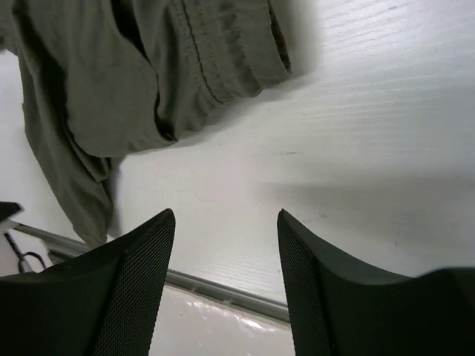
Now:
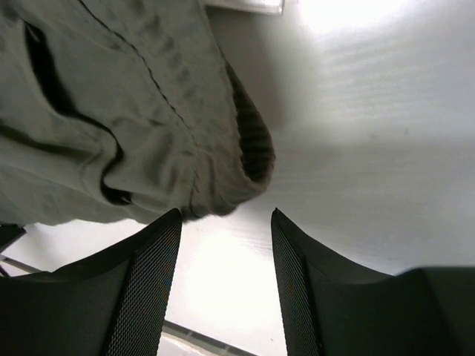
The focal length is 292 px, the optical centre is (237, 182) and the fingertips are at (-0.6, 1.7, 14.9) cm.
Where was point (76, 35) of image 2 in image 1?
out of view
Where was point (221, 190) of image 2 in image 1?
[254, 70]
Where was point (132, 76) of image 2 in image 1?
out of view
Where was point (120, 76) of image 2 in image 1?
out of view
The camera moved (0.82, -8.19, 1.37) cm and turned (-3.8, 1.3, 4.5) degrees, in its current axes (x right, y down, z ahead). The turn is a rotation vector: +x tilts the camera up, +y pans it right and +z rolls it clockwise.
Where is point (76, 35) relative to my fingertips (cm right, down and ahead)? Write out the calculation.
In image 1: out of view, so can't triangulate
Depth by eye ≈ 14.6 cm
Right of the camera ≈ -8.2 cm
Down from the camera ≈ -7.5 cm
From the fingertips = (right, down, depth) − fingertips = (-8.2, -7.5, 14.6) − (-0.6, 1.7, 14.9) = (-7.6, -9.2, -0.3) cm
Is that point where the fingertips would close? no
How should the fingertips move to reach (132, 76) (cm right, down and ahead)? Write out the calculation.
In image 1: out of view, so can't triangulate
Depth by eye ≈ 14.6 cm
Right of the camera = (x − centre x) × depth ÷ focal length = (132 − 237) × 14.6 ÷ 292 = -5.2 cm
Down from the camera = (y − centre y) × depth ÷ focal length = (76 − 182) × 14.6 ÷ 292 = -5.3 cm
From the fingertips = (right, down, depth) − fingertips = (-5.2, -5.3, 14.6) − (-0.6, 1.7, 14.9) = (-4.6, -7.0, -0.3) cm
Is that point where the fingertips would close? no
